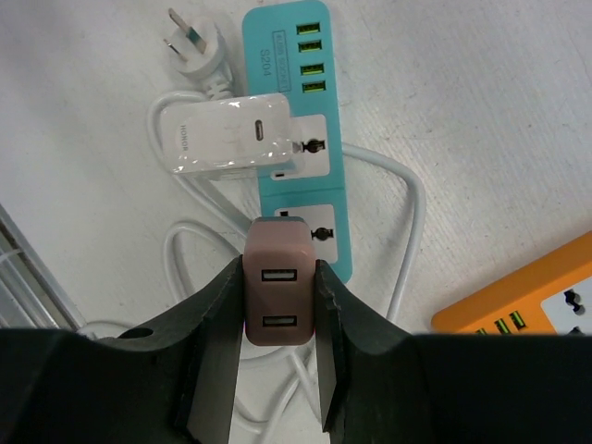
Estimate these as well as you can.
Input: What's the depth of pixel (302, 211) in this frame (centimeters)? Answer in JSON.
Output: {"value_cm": 20.4}
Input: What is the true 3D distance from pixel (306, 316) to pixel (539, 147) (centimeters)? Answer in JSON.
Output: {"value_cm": 19.0}
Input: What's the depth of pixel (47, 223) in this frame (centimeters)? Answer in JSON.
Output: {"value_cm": 27.4}
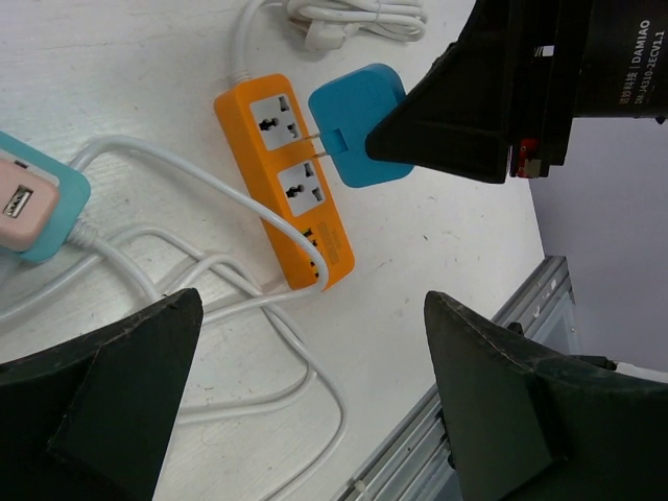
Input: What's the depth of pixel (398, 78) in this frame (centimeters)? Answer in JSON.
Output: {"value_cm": 22.2}
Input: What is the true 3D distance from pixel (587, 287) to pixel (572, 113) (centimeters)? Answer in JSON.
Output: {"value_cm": 63.6}
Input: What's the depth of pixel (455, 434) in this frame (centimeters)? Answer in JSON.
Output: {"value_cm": 11.5}
